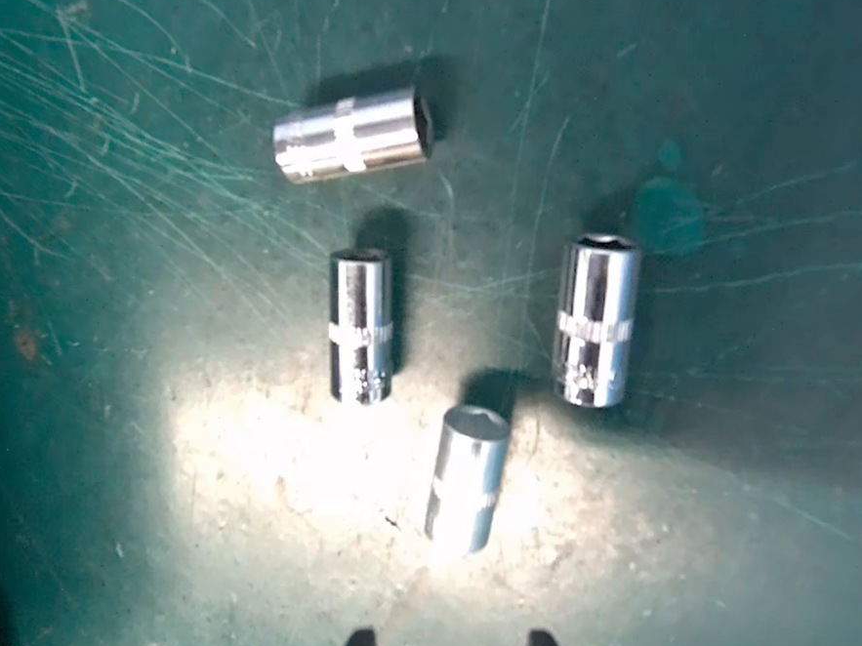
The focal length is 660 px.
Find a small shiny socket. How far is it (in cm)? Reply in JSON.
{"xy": [602, 258], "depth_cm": 10.5}
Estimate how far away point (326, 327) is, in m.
0.132
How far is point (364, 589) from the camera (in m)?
0.145
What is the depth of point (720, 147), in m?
0.107
